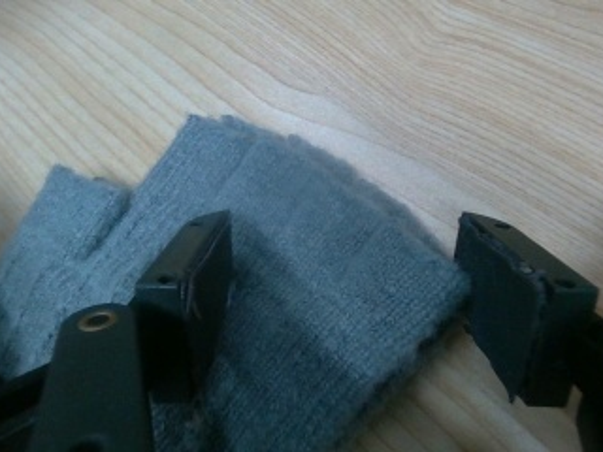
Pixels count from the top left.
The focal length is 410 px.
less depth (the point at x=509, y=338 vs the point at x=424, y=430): The point at x=509, y=338.
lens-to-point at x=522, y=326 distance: 0.069m.
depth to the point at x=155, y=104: 0.150m.
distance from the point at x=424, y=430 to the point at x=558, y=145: 0.090m.
